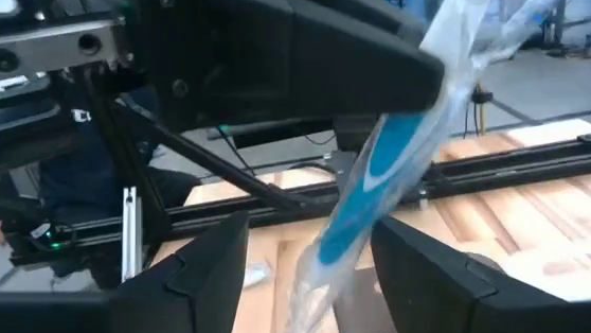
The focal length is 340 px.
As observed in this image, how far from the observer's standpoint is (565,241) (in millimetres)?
395

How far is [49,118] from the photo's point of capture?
0.325 feet

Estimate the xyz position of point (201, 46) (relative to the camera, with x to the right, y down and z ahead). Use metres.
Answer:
(-0.027, -0.035, 0.098)

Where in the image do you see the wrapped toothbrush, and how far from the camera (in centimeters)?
[373, 195], 9.7 centimeters

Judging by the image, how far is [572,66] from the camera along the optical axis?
11.439ft

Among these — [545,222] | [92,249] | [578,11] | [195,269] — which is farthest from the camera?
[578,11]

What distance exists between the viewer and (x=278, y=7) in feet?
0.267

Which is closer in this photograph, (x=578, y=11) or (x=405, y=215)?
(x=405, y=215)

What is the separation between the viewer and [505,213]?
456 millimetres

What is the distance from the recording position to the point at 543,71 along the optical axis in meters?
3.535

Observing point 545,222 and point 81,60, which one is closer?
point 81,60

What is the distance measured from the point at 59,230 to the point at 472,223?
657 mm

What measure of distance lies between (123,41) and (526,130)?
0.718 meters

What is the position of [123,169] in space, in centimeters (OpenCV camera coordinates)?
(-25.0, 0.4, 48.9)

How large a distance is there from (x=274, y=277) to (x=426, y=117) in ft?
1.262

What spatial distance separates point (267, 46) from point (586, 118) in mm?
3199

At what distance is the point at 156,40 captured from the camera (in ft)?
0.299

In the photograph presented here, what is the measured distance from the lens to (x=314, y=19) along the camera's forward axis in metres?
0.079
